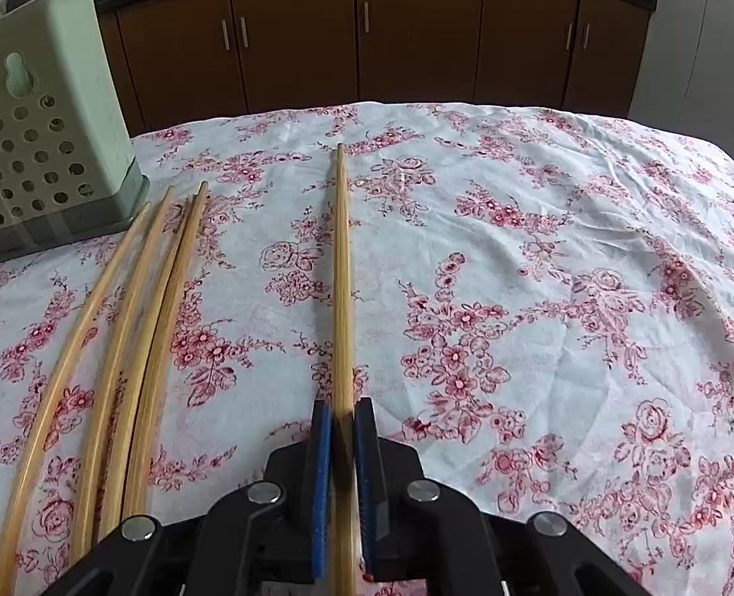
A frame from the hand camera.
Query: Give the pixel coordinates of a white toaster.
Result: I'd need a view that shows the white toaster, and this one doesn't.
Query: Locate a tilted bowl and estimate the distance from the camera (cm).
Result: The camera can't see the tilted bowl from here.
